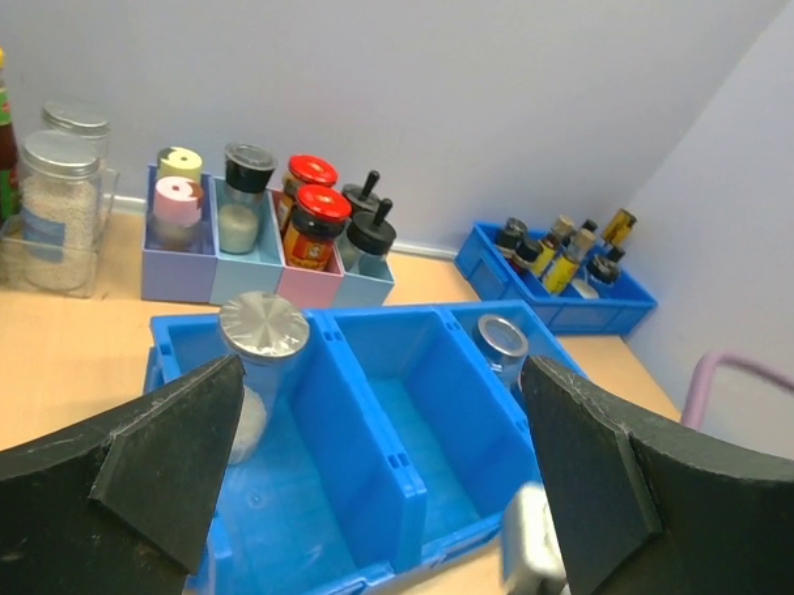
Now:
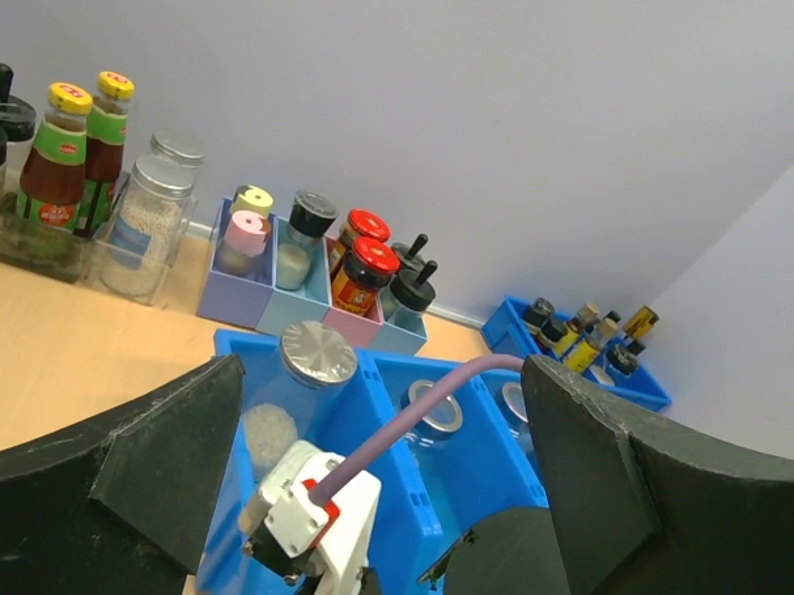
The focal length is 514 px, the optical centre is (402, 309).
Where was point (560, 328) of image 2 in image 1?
[535, 247]
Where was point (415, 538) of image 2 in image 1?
[397, 500]
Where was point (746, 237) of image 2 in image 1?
[719, 120]
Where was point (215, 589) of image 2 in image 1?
[199, 584]
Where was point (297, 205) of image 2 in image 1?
[229, 161]
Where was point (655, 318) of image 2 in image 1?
[633, 220]
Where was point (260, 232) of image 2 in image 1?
[192, 198]
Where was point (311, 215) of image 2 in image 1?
[247, 169]
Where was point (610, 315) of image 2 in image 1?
[585, 225]
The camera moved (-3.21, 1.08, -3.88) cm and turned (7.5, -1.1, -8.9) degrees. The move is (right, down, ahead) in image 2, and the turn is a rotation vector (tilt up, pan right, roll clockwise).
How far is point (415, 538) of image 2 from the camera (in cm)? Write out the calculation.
Match in image 1: (397, 500)
Lens distortion: small
Corrected for the turn = (397, 500) rotated by (-7.5, 1.1, 8.9) degrees = (370, 578)
Shift in x = 370 − 415 = -45 px
Pixels from centre = 370 − 402 = -32 px
Depth = (focal length × move right − pixels from centre × move ahead) / shift = (514 × (-3.21) − (-32) × (-3.88)) / (-45) = (-1649.94 − 124.16) / (-45) = -1774.1 / (-45) = 39.4 cm
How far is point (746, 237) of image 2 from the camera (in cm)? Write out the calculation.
Match in image 1: (719, 120)
Lens distortion: small
Corrected for the turn = (719, 120) rotated by (-7.5, 1.1, 8.9) degrees = (742, 241)
Shift in x = 742 − 746 = -4 px, too small to triangulate
Depth by eye ≈ 90.8 cm
